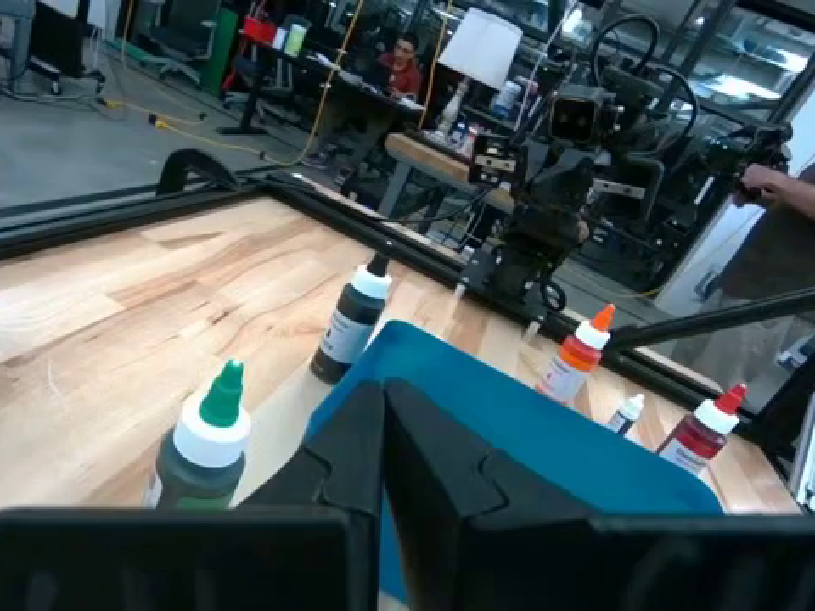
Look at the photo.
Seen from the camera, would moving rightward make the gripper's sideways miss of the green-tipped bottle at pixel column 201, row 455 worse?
Yes

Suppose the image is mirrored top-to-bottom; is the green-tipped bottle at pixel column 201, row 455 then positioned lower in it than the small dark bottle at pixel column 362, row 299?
No

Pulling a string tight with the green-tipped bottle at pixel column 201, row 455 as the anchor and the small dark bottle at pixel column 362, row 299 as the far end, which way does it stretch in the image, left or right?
Right

